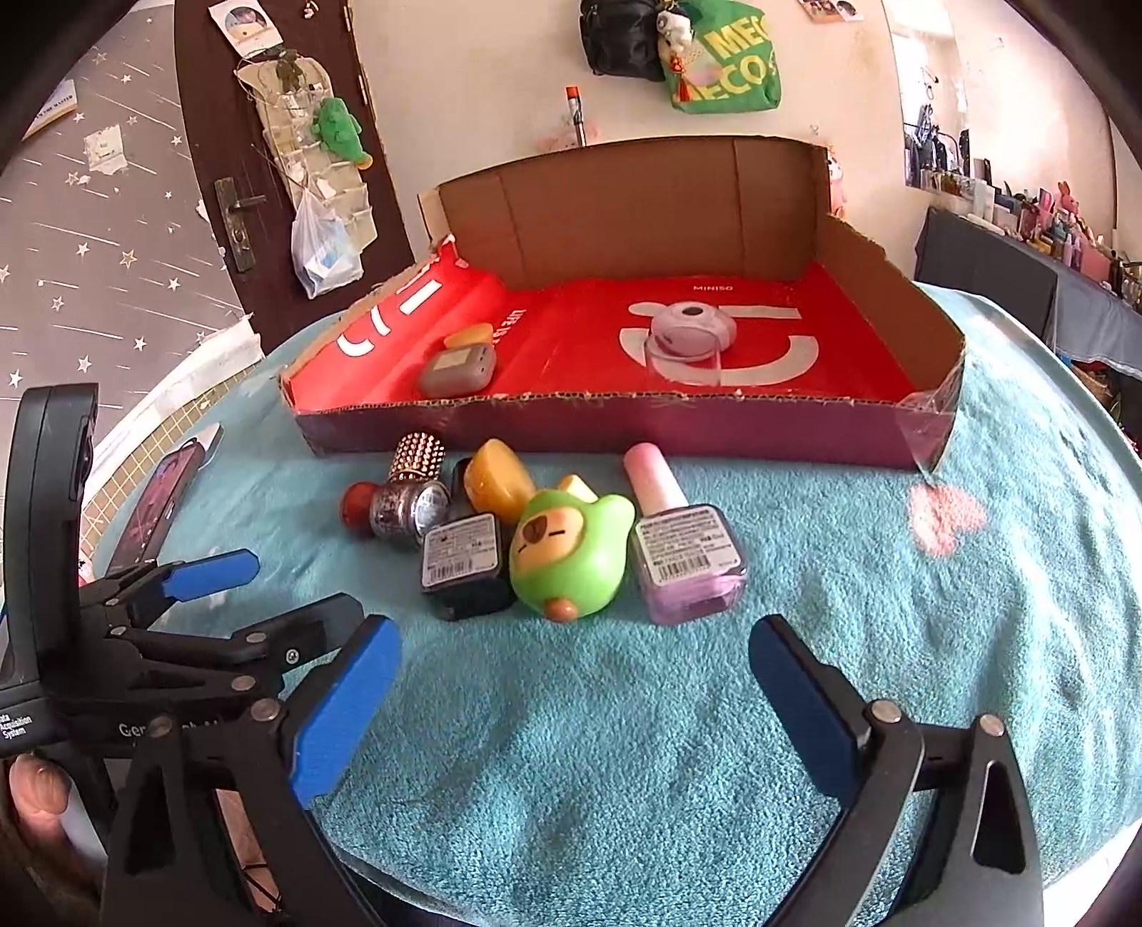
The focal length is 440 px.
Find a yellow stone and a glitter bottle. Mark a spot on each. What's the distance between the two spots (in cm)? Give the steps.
Yellow stone: pixel (498, 480), depth: about 16.7 cm
Glitter bottle: pixel (407, 508), depth: about 17.2 cm
Gap in the image plane: about 4.1 cm
Depth gap = 17.2 - 16.7 = 0.5 cm
Distance = sqrt(gap in the image plane^2 + depth gap^2) = sqrt(4.1^2 + 0.5^2) = 4.1 cm
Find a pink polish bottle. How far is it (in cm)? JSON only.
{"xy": [682, 550], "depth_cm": 13.7}
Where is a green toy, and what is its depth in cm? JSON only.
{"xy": [569, 553], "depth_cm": 13.0}
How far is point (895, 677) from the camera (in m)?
0.10
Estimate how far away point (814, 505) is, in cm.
16.1
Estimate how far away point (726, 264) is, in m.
0.34
